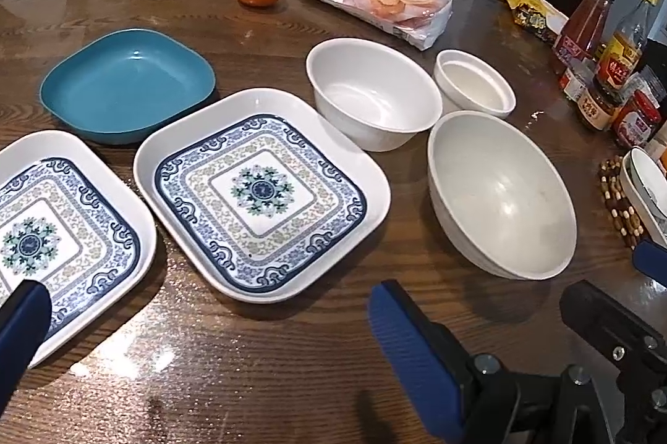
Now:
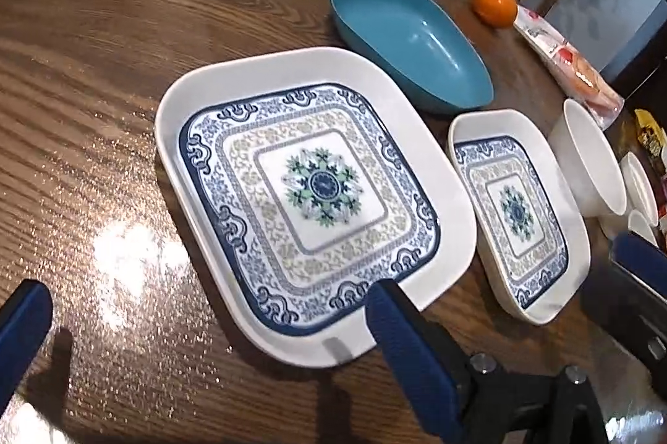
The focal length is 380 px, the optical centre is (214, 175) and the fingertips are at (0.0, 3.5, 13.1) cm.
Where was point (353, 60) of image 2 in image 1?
[48, 136]
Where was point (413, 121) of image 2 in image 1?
[98, 164]
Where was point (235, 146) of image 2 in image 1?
out of view
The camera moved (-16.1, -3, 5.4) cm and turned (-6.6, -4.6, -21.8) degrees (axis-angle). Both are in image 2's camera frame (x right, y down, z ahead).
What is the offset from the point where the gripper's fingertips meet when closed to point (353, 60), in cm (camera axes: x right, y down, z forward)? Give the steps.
In image 1: (48, 136)
Lens distortion: too large to triangulate
Estimated depth ≈ 21.2 cm
Right of the camera ≈ 8.4 cm
Down from the camera ≈ -7.0 cm
From the fingertips = (right, down, depth) − fingertips = (8.4, -7.0, 21.2) − (0.0, 3.5, 13.1) = (8.4, -10.5, 8.1) cm
Would closing now pinch that exact spot? no
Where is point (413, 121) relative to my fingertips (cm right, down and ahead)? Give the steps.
In image 1: (98, 164)
Lens distortion: too large to triangulate
Estimated depth ≈ 19.8 cm
Right of the camera ≈ 11.6 cm
Down from the camera ≈ -3.2 cm
From the fingertips = (right, down, depth) − fingertips = (11.6, -3.2, 19.8) − (0.0, 3.5, 13.1) = (11.6, -6.7, 6.7) cm
Would closing now pinch that exact spot? no
